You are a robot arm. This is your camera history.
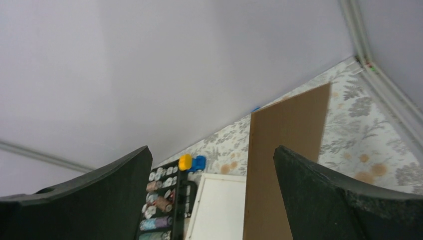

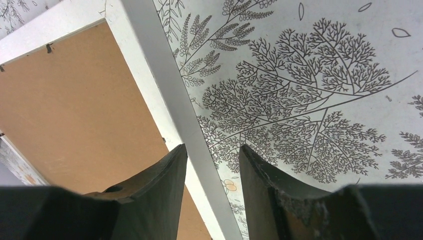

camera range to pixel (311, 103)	12.4 centimeters
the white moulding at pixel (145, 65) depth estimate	13.7 centimeters
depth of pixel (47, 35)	18.1 centimeters
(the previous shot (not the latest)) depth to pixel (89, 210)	7.5 centimeters
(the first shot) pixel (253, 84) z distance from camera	73.5 centimeters
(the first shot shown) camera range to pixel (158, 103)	76.3 centimeters
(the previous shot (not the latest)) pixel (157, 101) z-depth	75.1 centimeters
